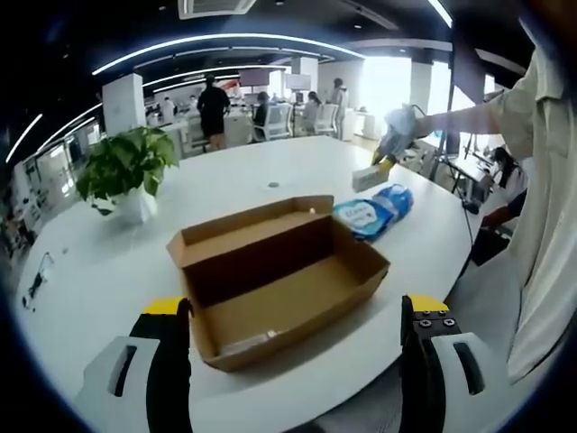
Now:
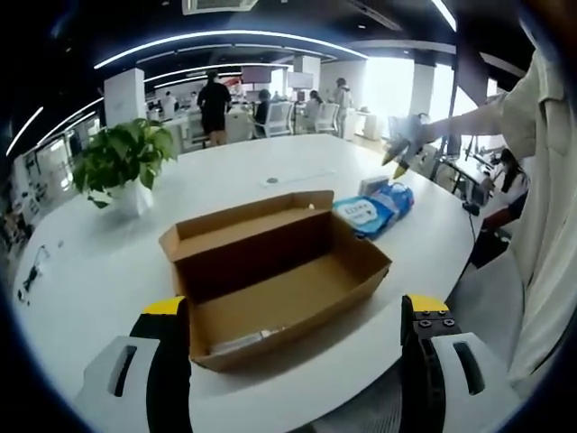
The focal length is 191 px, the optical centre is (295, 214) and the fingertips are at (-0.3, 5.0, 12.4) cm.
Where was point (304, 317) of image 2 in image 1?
[308, 317]
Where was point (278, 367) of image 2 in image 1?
[283, 366]
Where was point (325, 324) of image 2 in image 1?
[328, 324]
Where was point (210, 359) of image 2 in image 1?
[220, 360]
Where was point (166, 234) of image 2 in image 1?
[172, 240]
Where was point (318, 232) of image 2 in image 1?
[319, 235]
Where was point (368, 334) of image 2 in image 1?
[369, 333]
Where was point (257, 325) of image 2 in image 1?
[264, 326]
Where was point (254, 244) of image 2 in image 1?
[259, 248]
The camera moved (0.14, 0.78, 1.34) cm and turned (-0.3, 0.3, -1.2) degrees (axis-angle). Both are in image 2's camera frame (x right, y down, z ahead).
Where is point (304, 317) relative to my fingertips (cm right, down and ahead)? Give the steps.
Match in image 1: (308, 317)
Lens distortion: too large to triangulate
Depth by eye ≈ 26.7 cm
Right of the camera ≈ 1.3 cm
Down from the camera ≈ 15.9 cm
From the fingertips = (right, down, depth) − fingertips = (1.3, 15.9, 26.7) − (-0.3, 5.0, 12.4) = (1.6, 10.9, 14.3) cm
Would closing now pinch that exact spot? no
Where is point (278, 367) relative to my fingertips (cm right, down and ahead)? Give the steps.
Match in image 1: (283, 366)
Lens distortion: too large to triangulate
Depth by eye ≈ 19.9 cm
Right of the camera ≈ -2.4 cm
Down from the camera ≈ 21.0 cm
From the fingertips = (right, down, depth) − fingertips = (-2.4, 21.0, 19.9) − (-0.3, 5.0, 12.4) = (-2.1, 16.0, 7.5) cm
Would closing now pinch that exact spot? no
